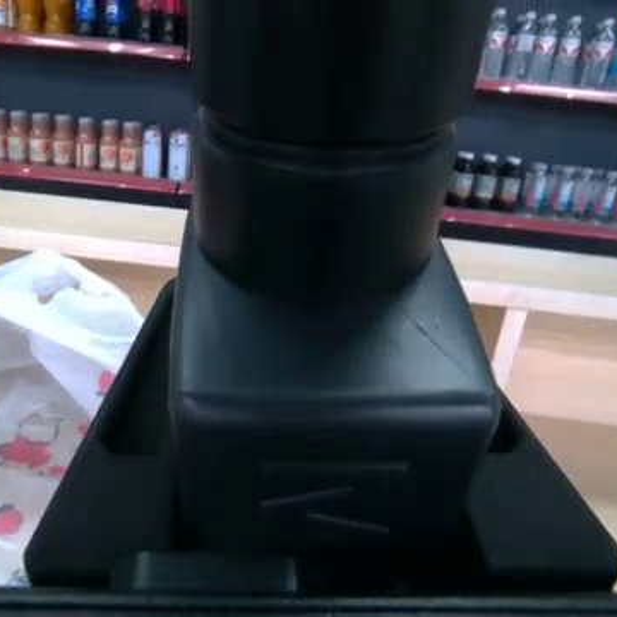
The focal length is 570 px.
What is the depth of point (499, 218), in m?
1.833
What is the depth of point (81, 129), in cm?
190.3
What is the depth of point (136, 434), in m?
0.085
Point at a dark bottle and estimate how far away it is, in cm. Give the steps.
Pixel: (504, 204)
Endpoints: (504, 211), (514, 156)
Span in the image = √((514 - 504)² + (211 - 156)²) = 56 px
Physical span ≈ 17.9 cm
Distance = focal length × physical span / span in the image = 570 × 17.9 / 56 = 182.2 cm
